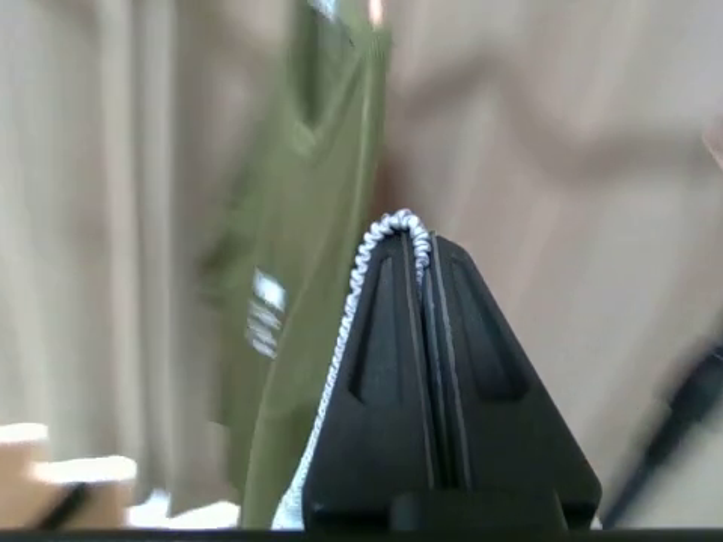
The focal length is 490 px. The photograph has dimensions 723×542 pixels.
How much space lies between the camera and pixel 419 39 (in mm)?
460

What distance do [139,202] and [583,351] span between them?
1.928 ft

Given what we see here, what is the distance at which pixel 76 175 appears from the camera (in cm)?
58.6

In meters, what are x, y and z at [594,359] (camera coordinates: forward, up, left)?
(0.613, -0.113, -0.300)

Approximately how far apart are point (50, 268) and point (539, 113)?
2.131ft

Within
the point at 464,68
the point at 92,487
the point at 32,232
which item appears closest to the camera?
the point at 464,68

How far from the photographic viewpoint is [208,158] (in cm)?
56.1

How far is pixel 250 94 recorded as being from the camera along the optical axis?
0.525 metres

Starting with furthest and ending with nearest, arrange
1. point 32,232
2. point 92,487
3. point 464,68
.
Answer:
point 92,487, point 32,232, point 464,68

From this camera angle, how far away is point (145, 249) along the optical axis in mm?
645

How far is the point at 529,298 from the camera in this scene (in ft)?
1.928

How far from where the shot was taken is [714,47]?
417 millimetres

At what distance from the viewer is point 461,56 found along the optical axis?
46.1 centimetres

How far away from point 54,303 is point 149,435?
0.296 m

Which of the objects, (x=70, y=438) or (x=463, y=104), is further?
(x=70, y=438)

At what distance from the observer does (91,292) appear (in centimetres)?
68.2

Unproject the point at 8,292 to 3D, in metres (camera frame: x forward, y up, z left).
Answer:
(0.772, -0.034, 0.547)

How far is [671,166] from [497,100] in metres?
0.189

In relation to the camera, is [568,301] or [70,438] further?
[70,438]

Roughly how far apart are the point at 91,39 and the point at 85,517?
819mm

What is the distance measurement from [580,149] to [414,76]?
184 mm

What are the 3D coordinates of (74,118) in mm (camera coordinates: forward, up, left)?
(548, 169, 317)

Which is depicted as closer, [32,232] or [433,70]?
[433,70]
